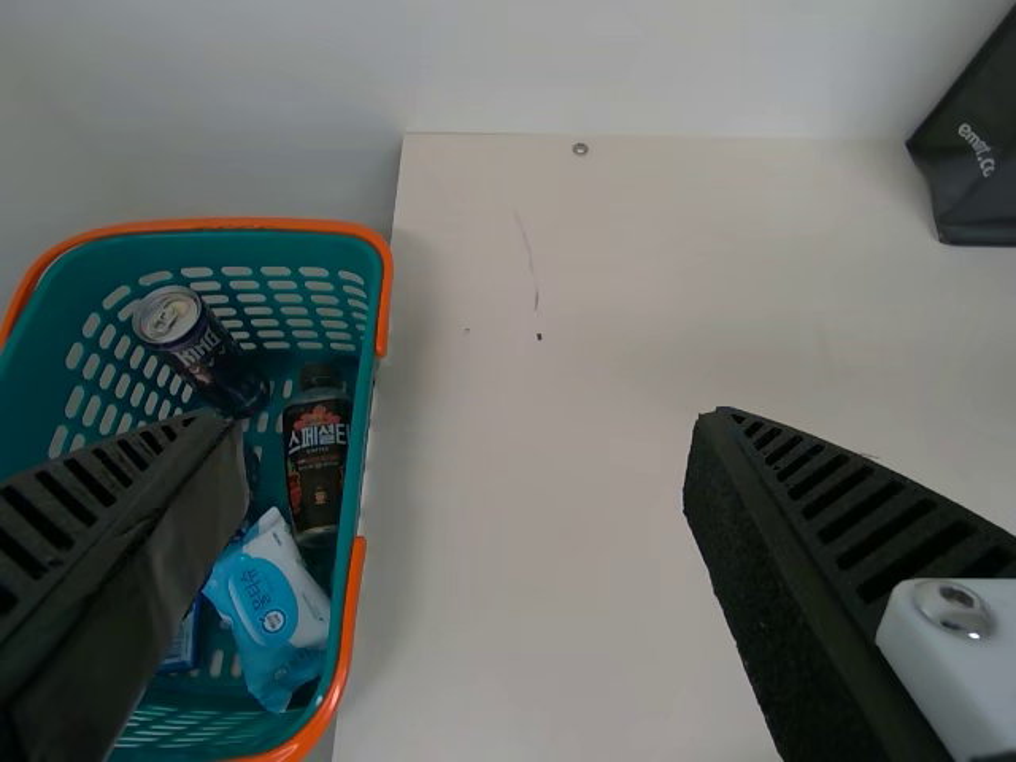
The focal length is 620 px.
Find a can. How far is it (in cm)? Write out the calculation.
Position in the image: (175, 324)
Endpoints: (181, 375), (226, 330)
Span in the image = √((226 − 181)² + (375 − 330)²) = 64 px
True span ≈ 5.2 cm
Distance = focal length × true span / span in the image = 620 × 5.2 / 64 = 50.4 cm
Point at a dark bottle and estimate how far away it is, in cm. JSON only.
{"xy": [319, 413], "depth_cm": 54.2}
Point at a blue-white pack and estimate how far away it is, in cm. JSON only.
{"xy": [262, 588], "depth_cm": 49.0}
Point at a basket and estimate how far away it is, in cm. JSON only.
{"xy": [297, 286], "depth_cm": 54.5}
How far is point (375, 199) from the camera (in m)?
0.668
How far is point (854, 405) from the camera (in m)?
0.474
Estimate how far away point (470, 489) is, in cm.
44.3
